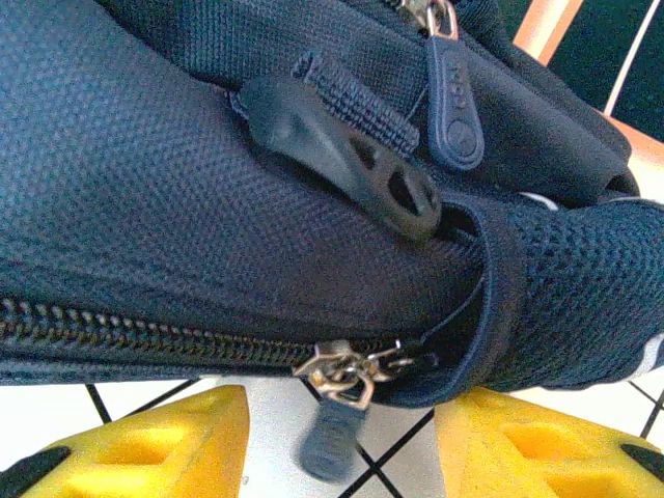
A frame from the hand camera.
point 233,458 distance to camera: 8.2 cm.
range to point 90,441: 6.7 cm.
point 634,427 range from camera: 27.6 cm.
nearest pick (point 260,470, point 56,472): Point 56,472.
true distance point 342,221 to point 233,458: 5.4 cm.
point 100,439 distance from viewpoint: 6.7 cm.
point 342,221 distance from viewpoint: 6.4 cm.
